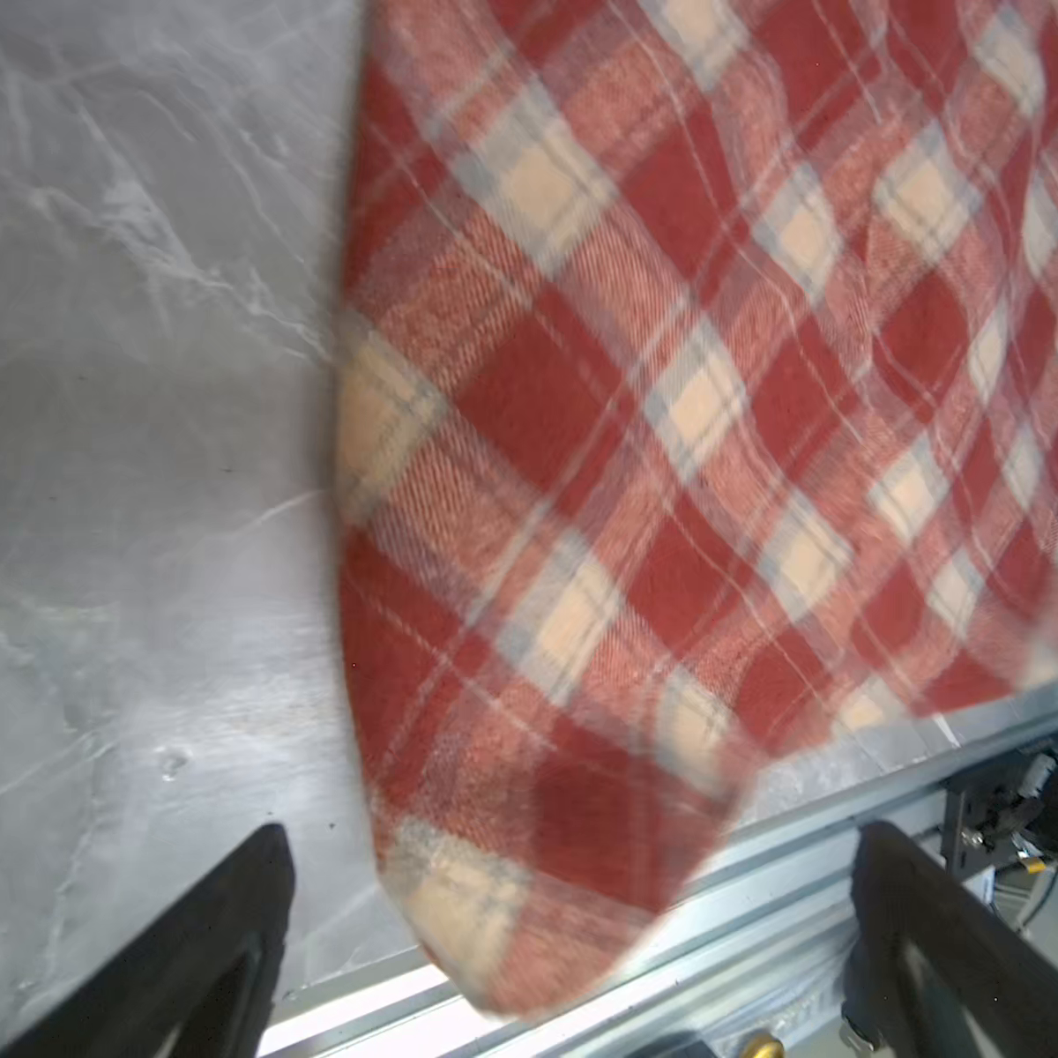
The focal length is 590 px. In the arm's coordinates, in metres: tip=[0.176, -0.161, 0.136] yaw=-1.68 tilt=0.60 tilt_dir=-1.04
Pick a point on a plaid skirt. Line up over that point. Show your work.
Plaid skirt: pixel (715, 413)
Going straight down, the gripper lands at: (398, 643)
Error right in the picture ~ 0.128 m
Error up in the picture ~ 0.073 m
Picture right, in the arm's axes = (cos(yaw), sin(yaw)) = (cos(-1.68), sin(-1.68)) = (-0.109, -0.994)
Picture up, in the arm's axes = (-sin(yaw), cos(yaw)) = (0.994, -0.109)
Move = error right * picture right + error up * picture up = 0.128 * (-0.109, -0.994) + 0.073 * (0.994, -0.109) = (0.059, -0.135) m
Target = tip + move = (0.176, -0.161) + (0.059, -0.135) = (0.235, -0.296) m
Length of the move = sqrt(0.059**2 + (-0.135)**2) = 0.147 m
Lined up before moving (within 0.02 m)? 0.147 >= 0.02, so no
